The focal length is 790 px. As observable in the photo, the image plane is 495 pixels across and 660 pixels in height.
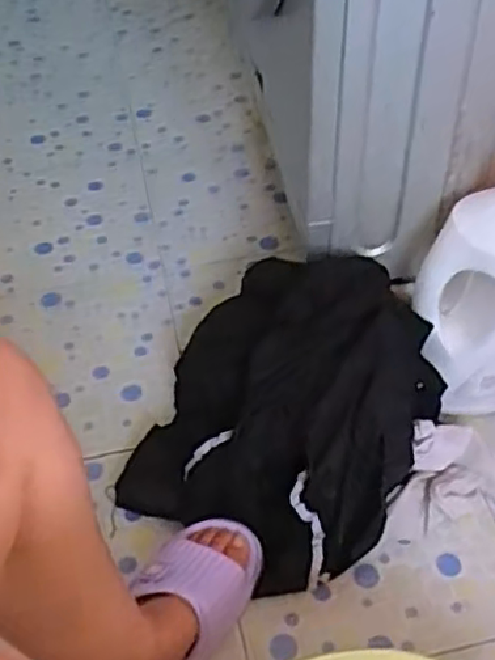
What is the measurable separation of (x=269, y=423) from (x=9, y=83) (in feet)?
3.431

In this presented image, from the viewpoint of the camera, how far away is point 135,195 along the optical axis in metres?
1.282

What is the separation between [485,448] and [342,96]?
0.429m

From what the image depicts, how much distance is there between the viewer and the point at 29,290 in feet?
3.754

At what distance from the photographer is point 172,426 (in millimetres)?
924

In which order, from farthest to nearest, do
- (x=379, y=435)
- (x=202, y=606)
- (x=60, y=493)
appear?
(x=379, y=435)
(x=202, y=606)
(x=60, y=493)

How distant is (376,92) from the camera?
0.832 meters

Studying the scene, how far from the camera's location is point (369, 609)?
2.688 ft

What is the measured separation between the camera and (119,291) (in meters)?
1.132

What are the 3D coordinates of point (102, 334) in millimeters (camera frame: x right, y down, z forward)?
(-199, 5, 1088)

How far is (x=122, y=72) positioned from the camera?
157.1 cm

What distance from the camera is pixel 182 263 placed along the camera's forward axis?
1176 mm

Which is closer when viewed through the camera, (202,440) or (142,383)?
(202,440)

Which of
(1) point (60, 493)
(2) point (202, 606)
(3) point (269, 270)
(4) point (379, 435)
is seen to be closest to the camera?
(1) point (60, 493)

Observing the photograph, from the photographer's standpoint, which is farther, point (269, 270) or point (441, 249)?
point (269, 270)

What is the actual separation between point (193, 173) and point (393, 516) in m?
0.695

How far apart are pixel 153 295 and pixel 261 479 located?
37.5 cm

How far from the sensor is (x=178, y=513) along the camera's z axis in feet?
2.868

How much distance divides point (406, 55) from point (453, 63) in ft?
0.161

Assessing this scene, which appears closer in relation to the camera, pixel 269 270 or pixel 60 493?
pixel 60 493

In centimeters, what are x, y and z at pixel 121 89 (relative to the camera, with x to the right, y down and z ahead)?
(-25.0, -47.7, 153.3)

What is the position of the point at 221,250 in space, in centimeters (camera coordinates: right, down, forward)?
(-3.8, -12.0, 117.4)

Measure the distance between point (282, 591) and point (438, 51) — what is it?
22.72 inches
